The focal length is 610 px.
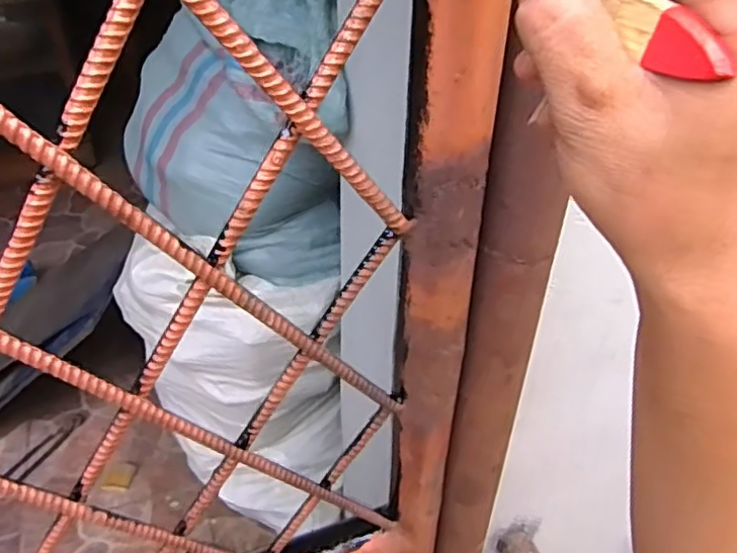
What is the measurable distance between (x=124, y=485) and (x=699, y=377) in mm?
1339

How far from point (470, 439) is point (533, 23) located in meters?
0.389

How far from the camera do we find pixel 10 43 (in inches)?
78.62

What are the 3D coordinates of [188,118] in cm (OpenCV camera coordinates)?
(-26.7, -23.4, 87.4)

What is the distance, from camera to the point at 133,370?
1.587 metres

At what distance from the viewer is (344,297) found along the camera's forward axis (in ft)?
1.266

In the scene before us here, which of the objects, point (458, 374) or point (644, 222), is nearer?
point (644, 222)

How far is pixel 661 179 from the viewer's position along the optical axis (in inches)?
7.05

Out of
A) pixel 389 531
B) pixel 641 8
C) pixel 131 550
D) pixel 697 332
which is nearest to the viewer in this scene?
pixel 641 8

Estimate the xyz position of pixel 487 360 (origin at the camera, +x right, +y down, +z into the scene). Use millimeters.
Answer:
(85, 60, 450)

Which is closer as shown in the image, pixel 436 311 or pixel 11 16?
pixel 436 311

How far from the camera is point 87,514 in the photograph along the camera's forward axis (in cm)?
123.9

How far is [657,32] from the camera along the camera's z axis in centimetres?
17.2

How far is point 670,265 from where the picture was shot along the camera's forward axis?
19.5cm

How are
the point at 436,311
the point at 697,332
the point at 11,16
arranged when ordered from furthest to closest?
the point at 11,16 → the point at 436,311 → the point at 697,332

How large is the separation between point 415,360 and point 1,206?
1937mm

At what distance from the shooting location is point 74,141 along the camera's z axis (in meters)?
0.262

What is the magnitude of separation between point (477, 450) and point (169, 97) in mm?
674

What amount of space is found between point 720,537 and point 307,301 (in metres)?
0.771

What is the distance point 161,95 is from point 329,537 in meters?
0.671

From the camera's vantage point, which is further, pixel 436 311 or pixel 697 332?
pixel 436 311

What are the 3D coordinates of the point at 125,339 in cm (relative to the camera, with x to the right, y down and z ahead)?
(-66.0, 16.9, 160.2)

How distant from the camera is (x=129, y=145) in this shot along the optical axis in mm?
970
